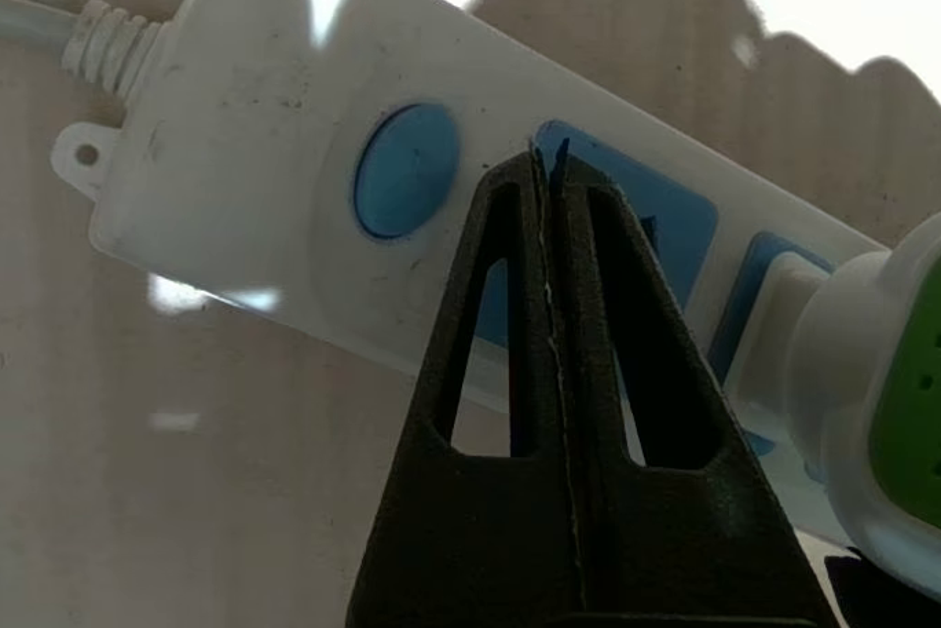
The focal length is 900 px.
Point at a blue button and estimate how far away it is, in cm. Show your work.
Location: (406, 167)
Endpoints: (383, 238), (428, 104)
Span in the image = √((428 − 383)² + (238 − 104)²) = 141 px
Actual span ≈ 2.3 cm
Depth = focal length × actual span ÷ span in the image = 900 × 2.3 ÷ 141 = 14.7 cm
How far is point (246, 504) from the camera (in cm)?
16.7
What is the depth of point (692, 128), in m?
0.193
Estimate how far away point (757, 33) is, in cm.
19.4
